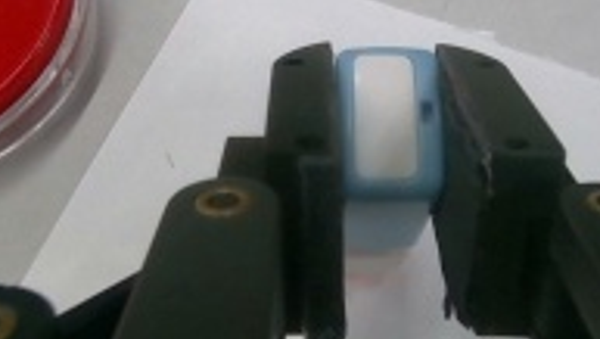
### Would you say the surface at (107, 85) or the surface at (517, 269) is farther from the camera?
The surface at (107, 85), it's more distant.

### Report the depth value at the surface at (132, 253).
I'd say 5.6 inches.

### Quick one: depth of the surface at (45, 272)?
It's about 5.5 inches away.

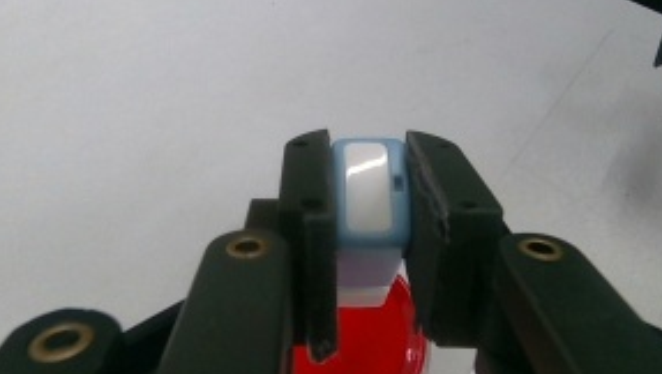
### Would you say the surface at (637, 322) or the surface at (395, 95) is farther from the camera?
The surface at (395, 95), it's more distant.

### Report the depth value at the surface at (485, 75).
I'd say 12.3 inches.

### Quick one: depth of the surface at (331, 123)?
It's about 10.3 inches away.

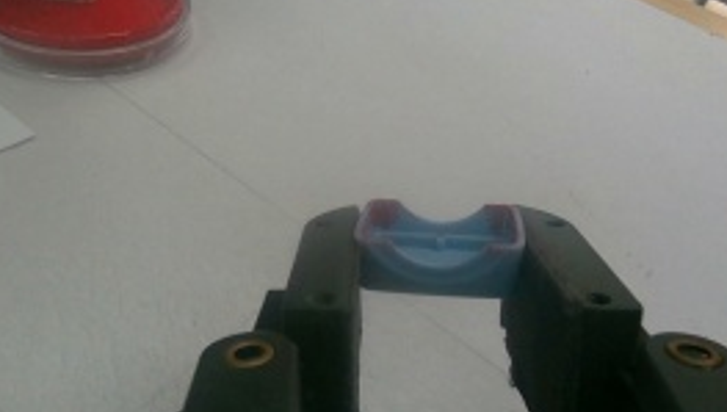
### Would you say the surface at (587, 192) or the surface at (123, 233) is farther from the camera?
The surface at (587, 192), it's more distant.

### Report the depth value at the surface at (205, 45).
I'd say 10.0 inches.

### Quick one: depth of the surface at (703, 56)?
It's about 12.9 inches away.

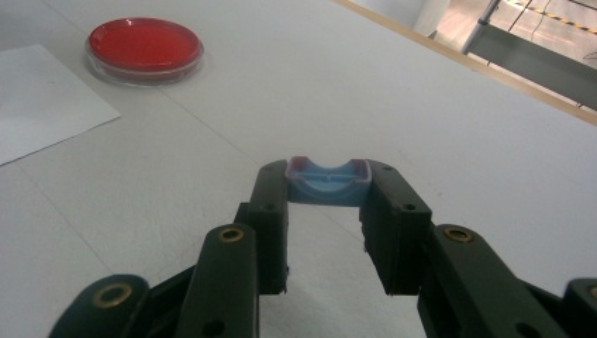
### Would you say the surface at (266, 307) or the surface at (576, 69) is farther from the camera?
The surface at (576, 69), it's more distant.

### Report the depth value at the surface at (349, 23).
I'd say 14.6 inches.

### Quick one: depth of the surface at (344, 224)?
It's about 6.6 inches away.

